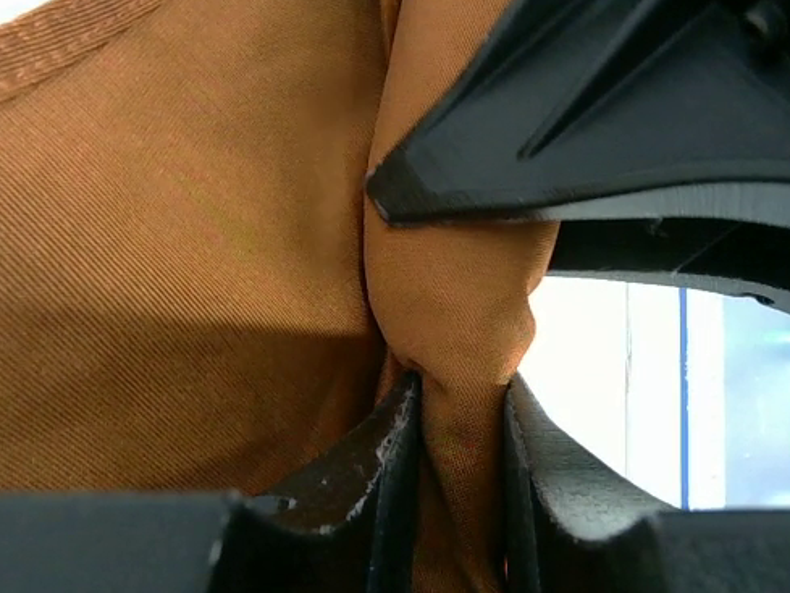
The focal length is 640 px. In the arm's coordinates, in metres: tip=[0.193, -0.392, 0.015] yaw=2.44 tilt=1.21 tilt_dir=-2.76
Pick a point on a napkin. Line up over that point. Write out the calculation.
Napkin: pixel (461, 317)
Where the gripper would land: (409, 383)
Gap right in the picture: about -0.017 m (measured in the arm's xy plane; from this camera angle, the point appears right of the landing spot)
Gap up in the picture: about 0.013 m
Picture right, in the arm's axes = (cos(yaw), sin(yaw)) = (cos(2.44), sin(2.44)) = (-0.764, 0.645)
Picture up, in the arm's axes = (-sin(yaw), cos(yaw)) = (-0.645, -0.764)
Move = gap right * picture right + gap up * picture up = -0.017 * (-0.764, 0.645) + 0.013 * (-0.645, -0.764) = (0.005, -0.021) m
New position = tip + move = (0.193, -0.392) + (0.005, -0.021) = (0.198, -0.413) m
Distance to move = sqrt(0.005^2 + (-0.021)^2) = 0.022 m
Lined up to begin with (within 0.02 m)? 0.022 >= 0.02, so no
